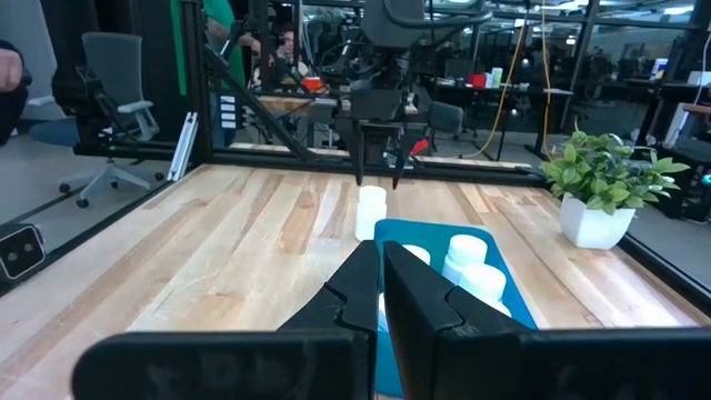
[INFO] the teal basket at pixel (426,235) depth (from camera): 16 inches.
[INFO] left or right from the fingertips to the teal basket: Right.
